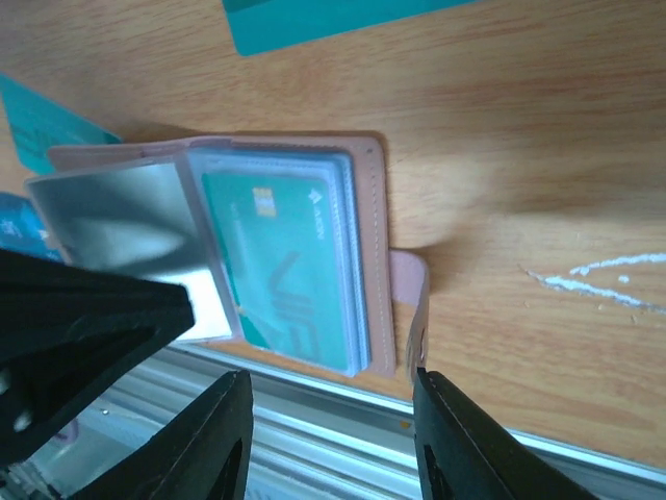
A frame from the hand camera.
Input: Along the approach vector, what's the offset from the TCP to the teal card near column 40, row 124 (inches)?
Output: 5.5
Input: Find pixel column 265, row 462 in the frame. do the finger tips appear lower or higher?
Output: higher
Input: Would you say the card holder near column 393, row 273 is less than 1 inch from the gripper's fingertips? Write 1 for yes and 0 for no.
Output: 0
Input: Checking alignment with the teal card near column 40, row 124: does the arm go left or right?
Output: left
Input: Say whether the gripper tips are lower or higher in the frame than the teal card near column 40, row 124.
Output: lower
